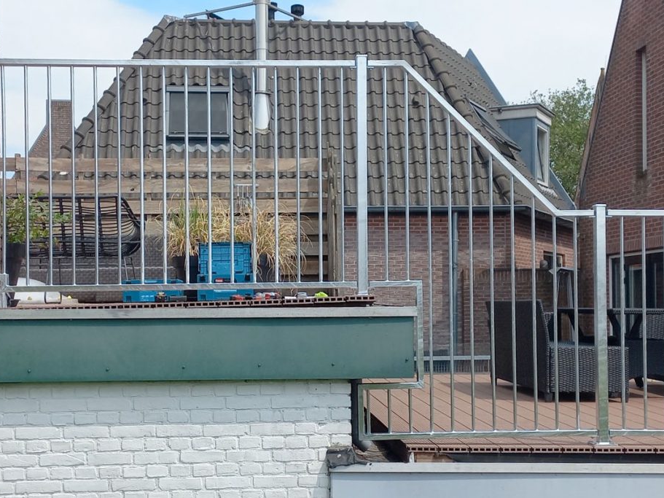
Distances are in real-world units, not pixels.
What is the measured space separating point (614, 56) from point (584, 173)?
2199 mm

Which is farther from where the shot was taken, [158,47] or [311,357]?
[158,47]

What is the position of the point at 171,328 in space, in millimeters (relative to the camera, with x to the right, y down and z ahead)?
(-776, 384, 4041)

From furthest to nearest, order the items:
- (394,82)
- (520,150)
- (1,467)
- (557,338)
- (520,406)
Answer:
(520,150) → (394,82) → (520,406) → (557,338) → (1,467)

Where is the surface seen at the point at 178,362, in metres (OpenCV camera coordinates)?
(-0.74, 0.54, 4.01)

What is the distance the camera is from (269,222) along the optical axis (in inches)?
226

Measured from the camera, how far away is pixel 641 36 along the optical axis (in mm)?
13382

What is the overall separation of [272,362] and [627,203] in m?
11.0

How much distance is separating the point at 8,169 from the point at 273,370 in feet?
9.13

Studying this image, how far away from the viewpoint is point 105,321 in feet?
13.2

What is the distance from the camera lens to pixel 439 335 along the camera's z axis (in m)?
14.4

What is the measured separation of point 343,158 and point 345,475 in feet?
5.14

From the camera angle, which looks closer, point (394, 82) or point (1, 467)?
point (1, 467)

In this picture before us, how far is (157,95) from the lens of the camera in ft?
47.5

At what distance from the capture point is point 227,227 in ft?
18.4

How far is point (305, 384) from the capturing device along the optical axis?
4.14 m

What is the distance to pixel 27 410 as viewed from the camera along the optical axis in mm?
4023

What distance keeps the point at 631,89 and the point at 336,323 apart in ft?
36.2

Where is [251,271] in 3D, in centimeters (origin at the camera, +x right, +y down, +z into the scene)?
(-47, 13, 487)

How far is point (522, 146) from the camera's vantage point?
1781 cm

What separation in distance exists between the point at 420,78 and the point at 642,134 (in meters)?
10.2

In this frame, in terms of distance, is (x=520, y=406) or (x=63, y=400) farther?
(x=520, y=406)

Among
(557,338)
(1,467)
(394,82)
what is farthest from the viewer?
(394,82)
